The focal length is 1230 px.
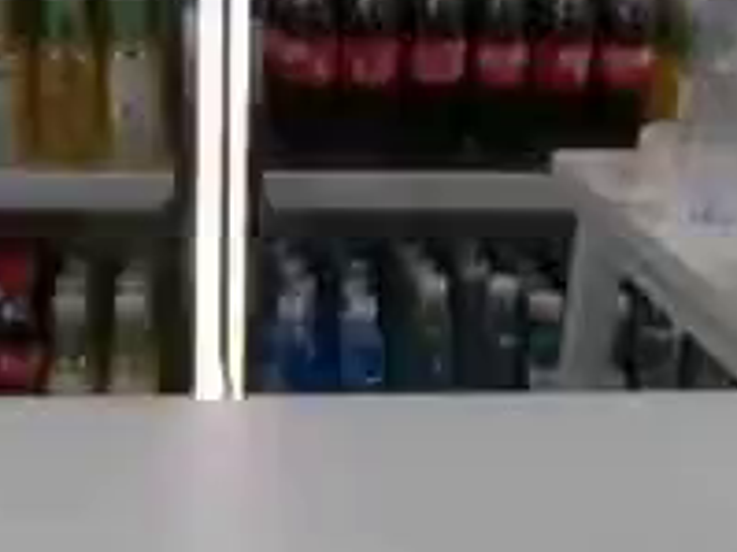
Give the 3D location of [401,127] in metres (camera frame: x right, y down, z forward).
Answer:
(0.034, -0.161, 1.388)

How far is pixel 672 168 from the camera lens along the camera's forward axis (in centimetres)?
113.1

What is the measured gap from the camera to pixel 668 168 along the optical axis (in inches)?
44.61

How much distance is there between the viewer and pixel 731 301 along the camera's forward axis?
0.847 m

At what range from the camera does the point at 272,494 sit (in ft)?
1.745

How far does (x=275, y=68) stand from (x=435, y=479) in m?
0.835

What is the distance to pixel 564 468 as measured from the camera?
0.578 m

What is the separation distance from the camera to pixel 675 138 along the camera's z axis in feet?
3.780

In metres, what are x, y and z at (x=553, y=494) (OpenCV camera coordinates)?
(0.083, 0.099, 0.552)

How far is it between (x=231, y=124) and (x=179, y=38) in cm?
12.5

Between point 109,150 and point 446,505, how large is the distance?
34.75 inches

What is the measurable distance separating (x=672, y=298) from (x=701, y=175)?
0.102 metres

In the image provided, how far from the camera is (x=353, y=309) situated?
4.624 ft

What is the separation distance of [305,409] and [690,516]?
0.195 m

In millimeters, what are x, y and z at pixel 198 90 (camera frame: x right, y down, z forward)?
(-168, -178, 1212)

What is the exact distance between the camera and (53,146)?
4.341 feet

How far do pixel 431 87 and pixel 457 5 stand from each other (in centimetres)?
8.8

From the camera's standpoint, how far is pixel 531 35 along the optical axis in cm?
137.7
